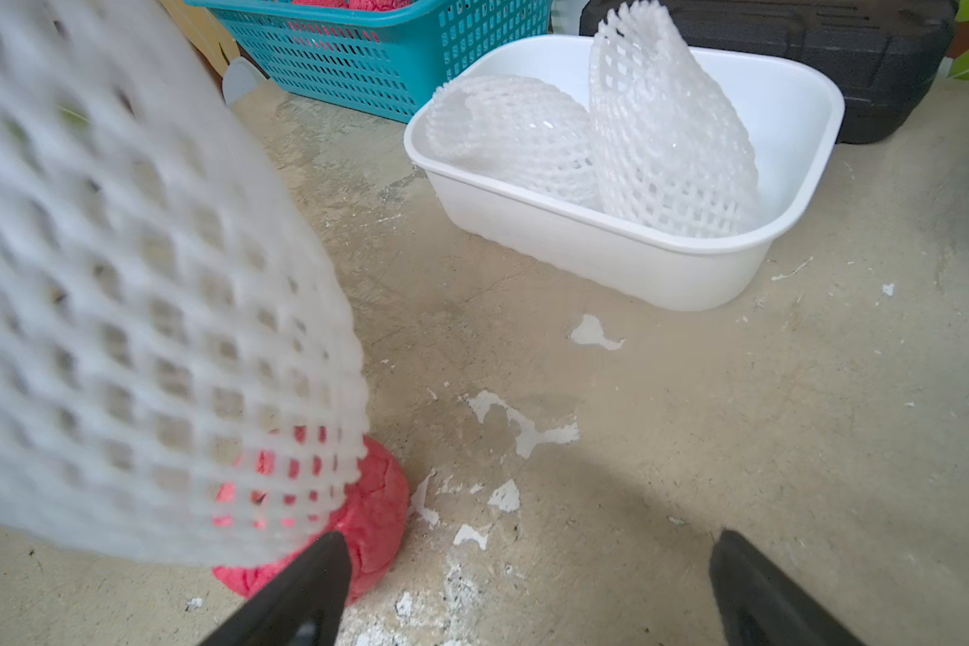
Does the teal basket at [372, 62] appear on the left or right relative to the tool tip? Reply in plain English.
To line up with the teal basket at [372, 62], the gripper must shift left.

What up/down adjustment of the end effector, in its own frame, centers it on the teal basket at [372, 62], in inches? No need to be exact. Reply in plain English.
In tool coordinates, the vertical delta from the gripper's pointing axis to the teal basket at [372, 62] is 5 in up.

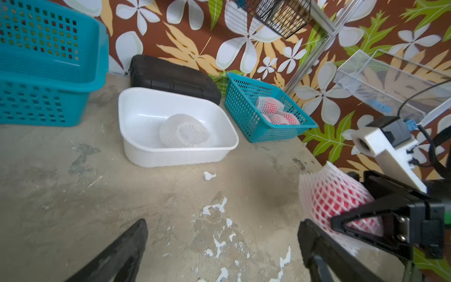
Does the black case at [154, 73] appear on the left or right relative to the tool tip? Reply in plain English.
To line up with the black case at [154, 73], the gripper must shift left.

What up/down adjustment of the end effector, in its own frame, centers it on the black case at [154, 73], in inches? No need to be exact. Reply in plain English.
In tool coordinates, the vertical delta from the gripper's pointing axis to the black case at [154, 73] is 2 in up.

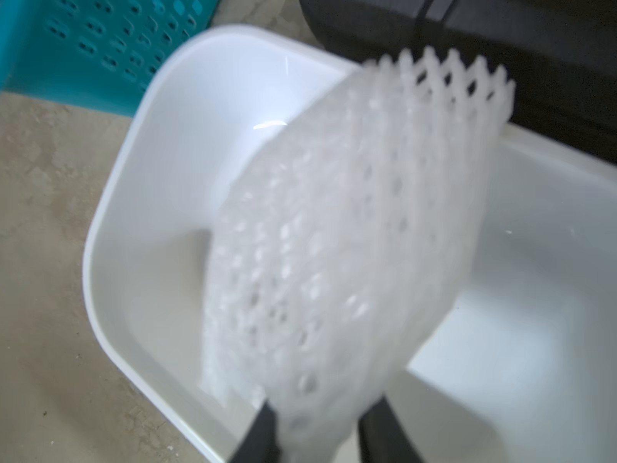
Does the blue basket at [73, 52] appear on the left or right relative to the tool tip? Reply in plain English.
To line up with the blue basket at [73, 52], the gripper must shift left.

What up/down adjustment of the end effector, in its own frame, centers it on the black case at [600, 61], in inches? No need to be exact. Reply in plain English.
In tool coordinates, the vertical delta from the gripper's pointing axis to the black case at [600, 61] is 4 in up.

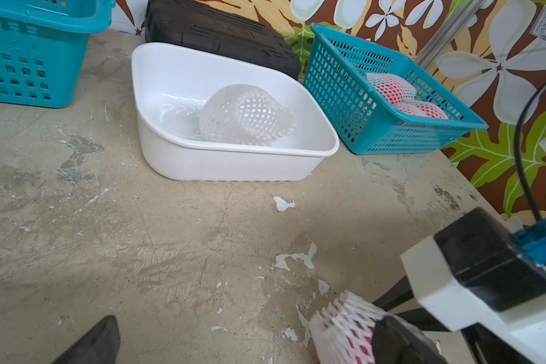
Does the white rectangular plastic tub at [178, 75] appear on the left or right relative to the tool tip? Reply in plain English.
To line up with the white rectangular plastic tub at [178, 75], the gripper must shift left.

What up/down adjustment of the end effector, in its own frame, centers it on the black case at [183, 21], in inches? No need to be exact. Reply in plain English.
In tool coordinates, the vertical delta from the gripper's pointing axis to the black case at [183, 21] is 4 in up.

